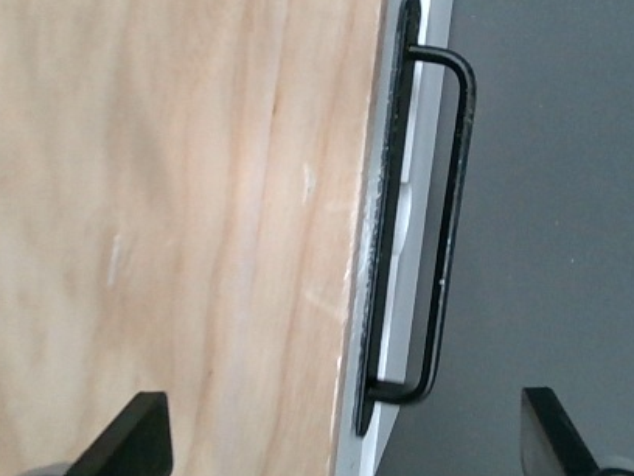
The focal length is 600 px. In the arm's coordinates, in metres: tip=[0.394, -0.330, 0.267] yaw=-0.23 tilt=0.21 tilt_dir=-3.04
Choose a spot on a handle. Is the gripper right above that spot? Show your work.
Handle: at (443, 226)
Spot straight below the gripper: (447, 228)
Offset right in the picture ≈ 0.015 m
Offset up in the picture ≈ 0.034 m
Picture right, in the arm's axes = (cos(yaw), sin(yaw)) = (cos(-0.23), sin(-0.23)) = (0.974, -0.228)
Picture up, in the arm's axes = (-sin(yaw), cos(yaw)) = (0.228, 0.974)
Move = offset right · picture right + offset up · picture up = 0.015 · (0.974, -0.228) + 0.034 · (0.228, 0.974) = (0.022, 0.030) m
New position = tip + move = (0.394, -0.330) + (0.022, 0.030) = (0.416, -0.300) m
Distance to move = √(0.022² + 0.030²) = 0.037 m
Lined up (within 0.02 m)? 0.037 ≥ 0.02, so no
